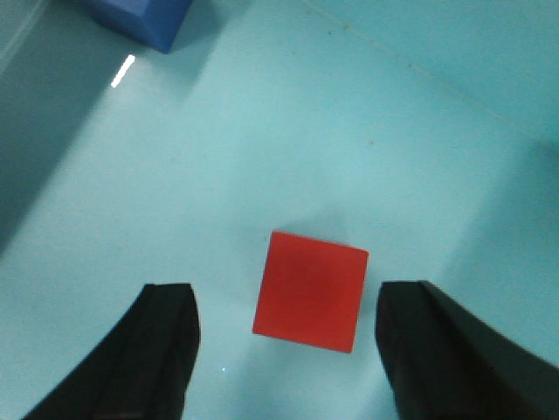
What depth does the camera see the point at [200, 36] at, in cm?
=> 19.7
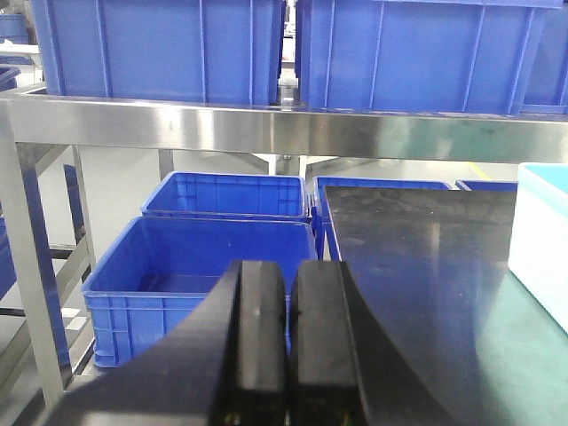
What depth does the camera see the point at [398, 293] at, in cm?
=> 38.7
